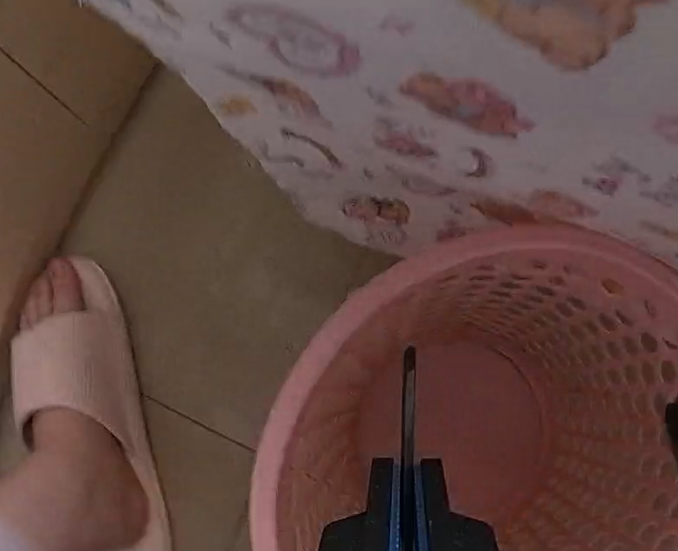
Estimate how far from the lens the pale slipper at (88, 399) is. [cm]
34.6 centimetres
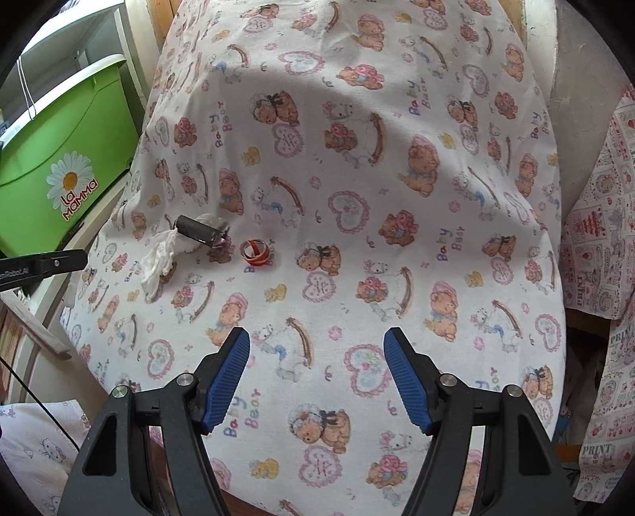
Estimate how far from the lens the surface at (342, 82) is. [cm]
12.5 centimetres
